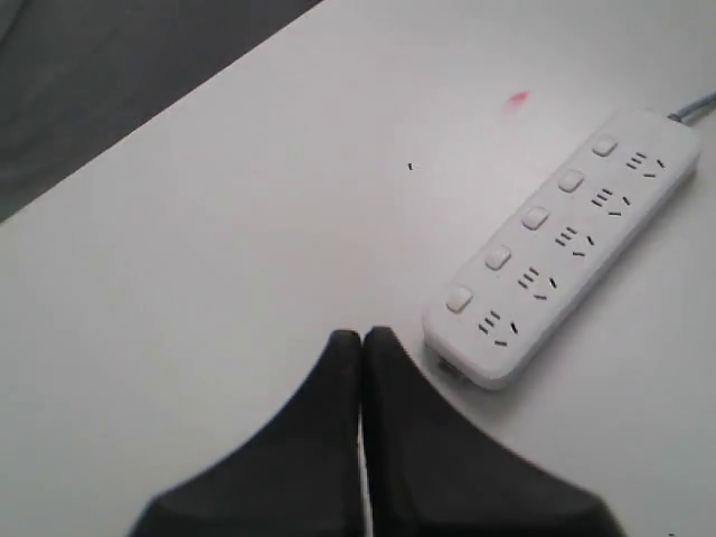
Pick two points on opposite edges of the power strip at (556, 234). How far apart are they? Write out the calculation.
Actual span: about 7.4 cm
Edges: (522, 205), (602, 274)
Apparent span = sqrt((602 - 522)^2 + (274 - 205)^2) = 106 px
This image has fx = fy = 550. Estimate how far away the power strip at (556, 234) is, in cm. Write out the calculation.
Depth = focal length * actual span / apparent span = 550 * 7.4 / 106 = 38.4 cm
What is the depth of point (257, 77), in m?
0.614
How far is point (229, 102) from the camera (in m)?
0.600
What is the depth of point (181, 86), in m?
1.158
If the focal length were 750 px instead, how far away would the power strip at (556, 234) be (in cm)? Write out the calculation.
Depth = focal length * actual span / apparent span = 750 * 7.4 / 106 = 52.4 cm
